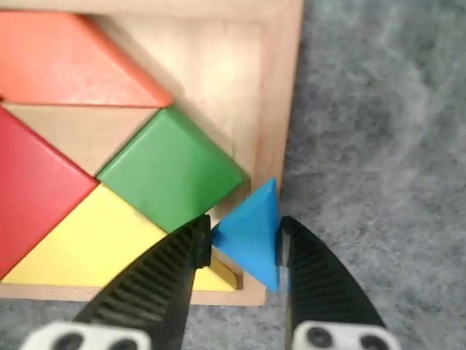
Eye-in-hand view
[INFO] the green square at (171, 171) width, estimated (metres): 0.036
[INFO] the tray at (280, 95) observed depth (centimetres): 10.1
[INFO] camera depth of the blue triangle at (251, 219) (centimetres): 11.1
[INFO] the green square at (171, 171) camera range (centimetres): 11.1
